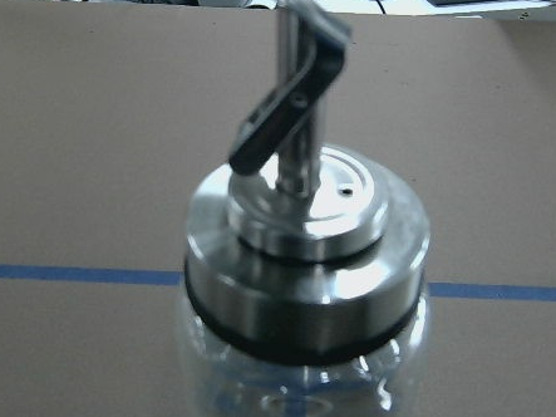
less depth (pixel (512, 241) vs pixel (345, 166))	pixel (345, 166)
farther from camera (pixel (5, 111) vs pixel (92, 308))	pixel (5, 111)
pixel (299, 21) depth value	9.3 cm
